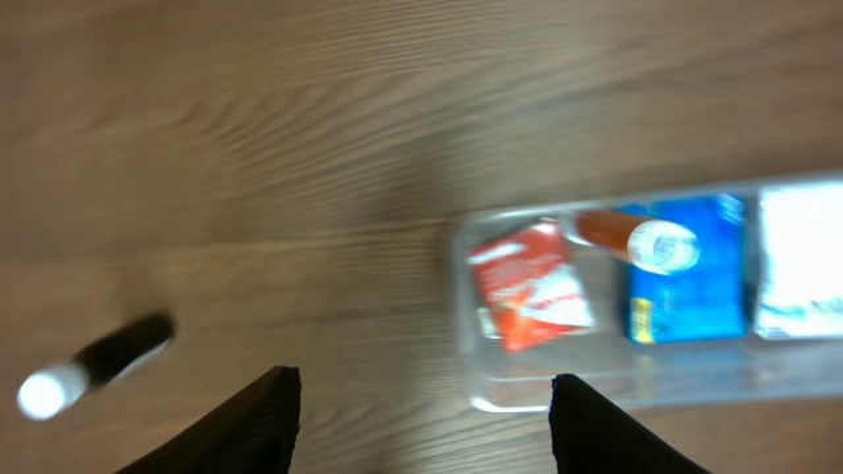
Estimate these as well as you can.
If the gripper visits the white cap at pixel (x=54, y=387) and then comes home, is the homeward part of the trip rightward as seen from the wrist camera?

yes

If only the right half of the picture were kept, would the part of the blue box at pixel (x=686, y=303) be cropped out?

no

